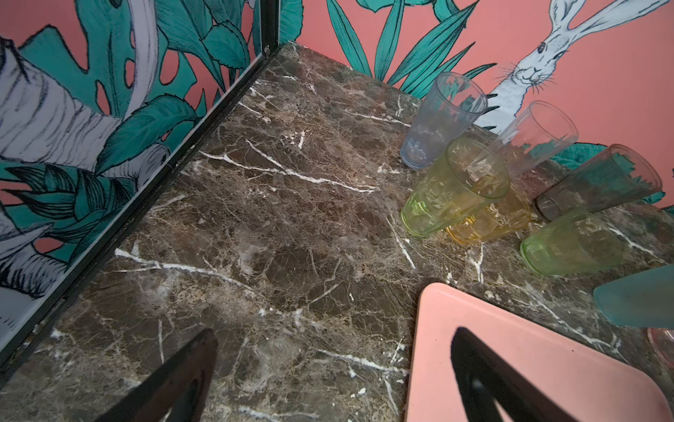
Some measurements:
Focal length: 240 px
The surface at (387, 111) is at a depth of 51.1 cm.
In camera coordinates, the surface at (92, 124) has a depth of 25.5 cm.
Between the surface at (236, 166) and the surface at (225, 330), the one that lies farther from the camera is the surface at (236, 166).
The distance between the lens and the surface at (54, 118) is 21.9 cm.
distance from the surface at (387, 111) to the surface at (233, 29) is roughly 33.1 cm
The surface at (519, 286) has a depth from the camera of 39.8 cm.
